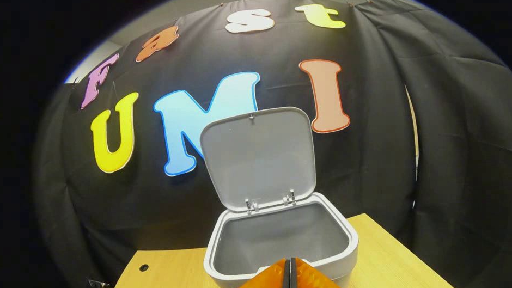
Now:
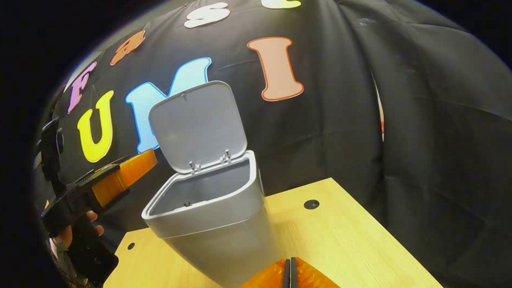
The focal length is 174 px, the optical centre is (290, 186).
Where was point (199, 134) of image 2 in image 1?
[263, 169]
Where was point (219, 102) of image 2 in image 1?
[291, 132]
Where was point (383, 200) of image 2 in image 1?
[410, 232]
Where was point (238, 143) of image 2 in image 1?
[306, 183]
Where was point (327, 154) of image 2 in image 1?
[364, 189]
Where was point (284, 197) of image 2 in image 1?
hidden
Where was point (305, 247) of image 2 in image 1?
[354, 285]
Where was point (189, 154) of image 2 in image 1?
[246, 190]
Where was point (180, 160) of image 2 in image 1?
[233, 195]
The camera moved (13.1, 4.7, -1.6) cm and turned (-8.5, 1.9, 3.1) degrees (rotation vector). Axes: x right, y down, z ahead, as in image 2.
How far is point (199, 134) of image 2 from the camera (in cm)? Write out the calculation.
Same point in image 1: (263, 169)
Lens distortion: too large to triangulate
Depth by eye: about 31.5 cm
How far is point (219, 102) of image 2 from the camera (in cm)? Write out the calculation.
Same point in image 1: (291, 132)
Lens distortion: too large to triangulate
Depth by eye: about 28.5 cm
